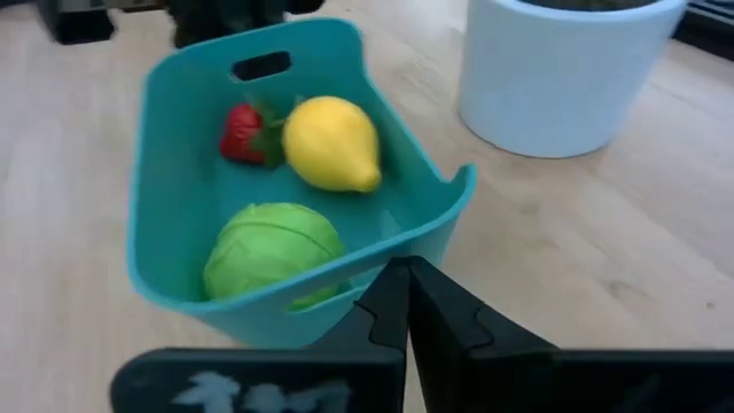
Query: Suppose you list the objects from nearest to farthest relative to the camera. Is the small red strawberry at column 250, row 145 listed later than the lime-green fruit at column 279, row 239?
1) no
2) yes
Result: 2
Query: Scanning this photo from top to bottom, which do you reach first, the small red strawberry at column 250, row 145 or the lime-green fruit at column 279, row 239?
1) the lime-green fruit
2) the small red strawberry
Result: 2
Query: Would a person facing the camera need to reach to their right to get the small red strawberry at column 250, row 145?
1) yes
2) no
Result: 1
